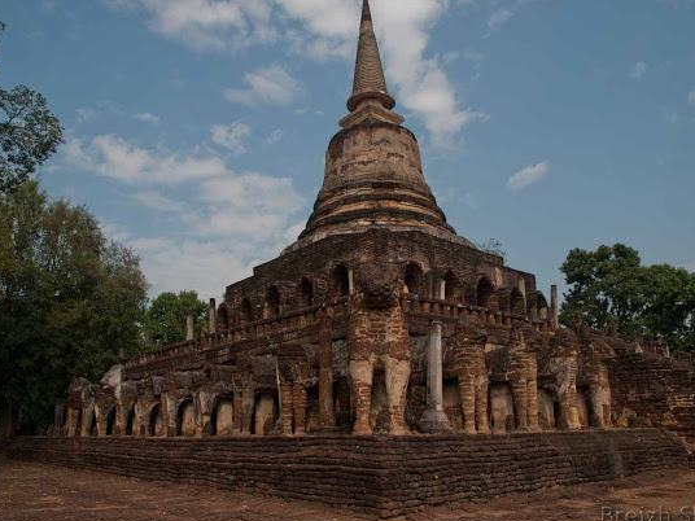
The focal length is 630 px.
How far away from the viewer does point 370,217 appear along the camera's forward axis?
1942 centimetres

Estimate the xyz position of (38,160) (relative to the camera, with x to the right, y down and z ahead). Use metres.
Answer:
(-8.27, -2.69, 16.65)

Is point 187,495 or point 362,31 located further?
point 362,31

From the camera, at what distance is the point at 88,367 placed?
24.9m

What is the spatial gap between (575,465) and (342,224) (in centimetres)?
1053

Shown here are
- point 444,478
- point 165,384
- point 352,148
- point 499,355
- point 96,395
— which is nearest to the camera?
point 444,478

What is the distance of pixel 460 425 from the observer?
37.3ft

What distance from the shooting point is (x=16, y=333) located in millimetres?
21955

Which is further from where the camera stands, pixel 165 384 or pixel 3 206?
pixel 3 206

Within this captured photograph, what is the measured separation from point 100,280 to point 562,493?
826 inches

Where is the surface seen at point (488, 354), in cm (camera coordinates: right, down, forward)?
(285, 191, 1302)

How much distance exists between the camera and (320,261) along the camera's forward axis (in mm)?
17751

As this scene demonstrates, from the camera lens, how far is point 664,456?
1361 centimetres

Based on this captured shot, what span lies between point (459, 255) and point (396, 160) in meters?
4.87

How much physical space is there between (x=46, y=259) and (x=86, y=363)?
447cm

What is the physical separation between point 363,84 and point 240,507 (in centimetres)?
1779

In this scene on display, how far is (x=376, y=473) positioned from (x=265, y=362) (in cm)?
607

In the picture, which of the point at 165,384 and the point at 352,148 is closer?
the point at 165,384

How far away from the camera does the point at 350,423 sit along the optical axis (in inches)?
413

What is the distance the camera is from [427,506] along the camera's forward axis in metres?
8.36

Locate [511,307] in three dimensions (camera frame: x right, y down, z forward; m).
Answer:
(4.97, 1.43, 19.48)

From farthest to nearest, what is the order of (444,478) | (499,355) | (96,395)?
(96,395), (499,355), (444,478)

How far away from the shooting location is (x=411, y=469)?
330 inches
